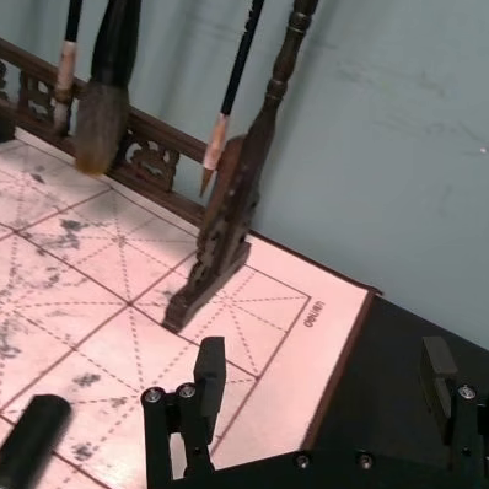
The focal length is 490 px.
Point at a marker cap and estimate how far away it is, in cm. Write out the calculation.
Location: (28, 447)
Edge pixels: (6, 438), (50, 462)
Apparent span = √((50 - 6)² + (462 - 438)²) = 50 px
True span ≈ 2.1 cm
Depth = focal length · true span / apparent span = 490 · 2.1 / 50 = 20.6 cm
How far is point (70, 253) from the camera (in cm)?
34.2
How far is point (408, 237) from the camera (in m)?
0.417
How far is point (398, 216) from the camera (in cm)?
41.4
